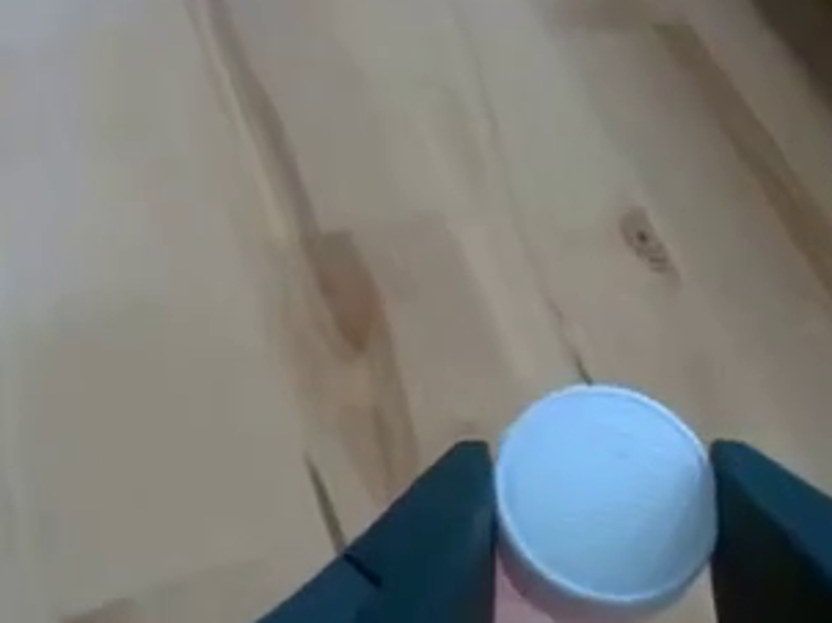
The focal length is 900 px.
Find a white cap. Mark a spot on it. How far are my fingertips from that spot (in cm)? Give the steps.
Where the fingertips would meet: pixel (622, 498), depth ≈ 10.9 cm
White cap: pixel (604, 497), depth ≈ 10.1 cm
Ahead = object depth - fingertip depth = 10.1 - 10.9 = -0.8 cm
Right of the fingertips ≈ -0.3 cm
Down from the fingertips ≈ -0.1 cm
Straight-line distance = √(ahead² + right² + down²) = √((-0.8)² + (-0.3)² + (-0.1)²) = 0.9 cm
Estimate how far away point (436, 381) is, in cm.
17.5
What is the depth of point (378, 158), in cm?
20.3
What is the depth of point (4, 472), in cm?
15.2
